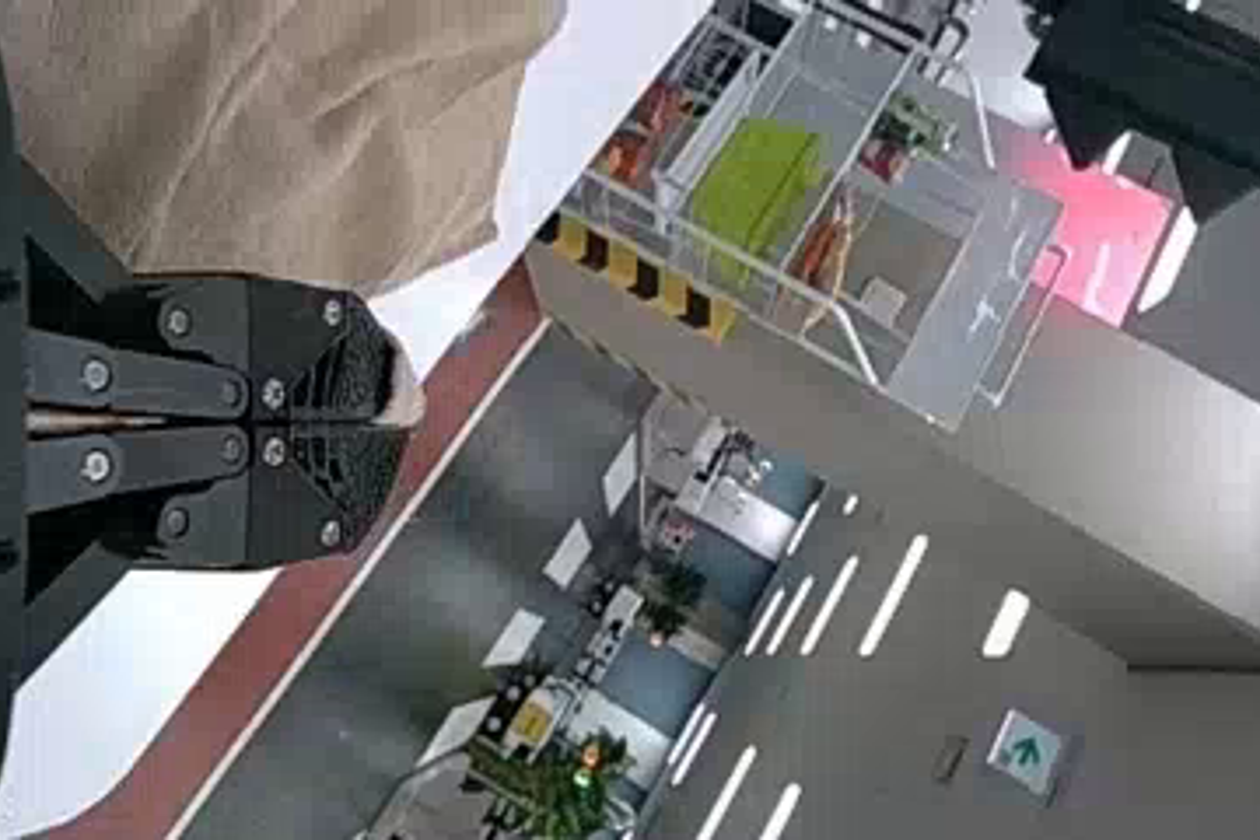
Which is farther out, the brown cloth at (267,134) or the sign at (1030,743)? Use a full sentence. Out of the brown cloth at (267,134) and the sign at (1030,743), the one further from the camera is the sign.
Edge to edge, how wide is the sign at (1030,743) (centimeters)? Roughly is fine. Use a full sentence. The sign at (1030,743) is roughly 24 cm across.
